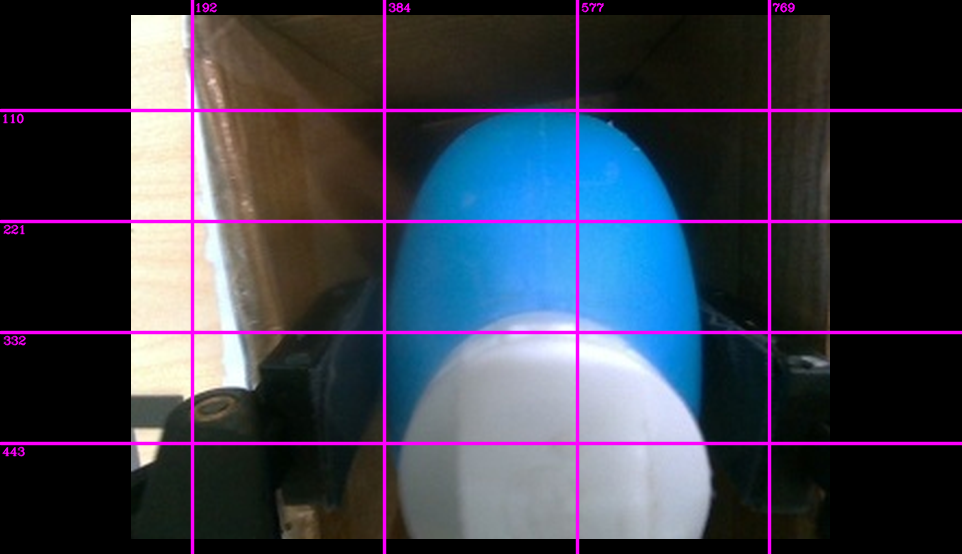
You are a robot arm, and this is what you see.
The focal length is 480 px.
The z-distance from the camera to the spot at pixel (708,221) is 11.2cm.
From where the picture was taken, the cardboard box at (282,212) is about 9.0cm away.
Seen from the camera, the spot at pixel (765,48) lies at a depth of 8.6cm.
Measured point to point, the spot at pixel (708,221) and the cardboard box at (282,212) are 9.4cm apart.
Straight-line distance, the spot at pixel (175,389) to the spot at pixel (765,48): 33.5cm.
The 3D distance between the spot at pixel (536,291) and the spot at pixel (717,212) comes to 6.3cm.
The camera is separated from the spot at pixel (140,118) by 26.9cm.
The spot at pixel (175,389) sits 29.0cm from the camera.
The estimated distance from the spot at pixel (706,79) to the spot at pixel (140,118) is 29.8cm.
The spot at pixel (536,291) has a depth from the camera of 6.9cm.
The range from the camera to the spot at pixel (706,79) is 10.9cm.
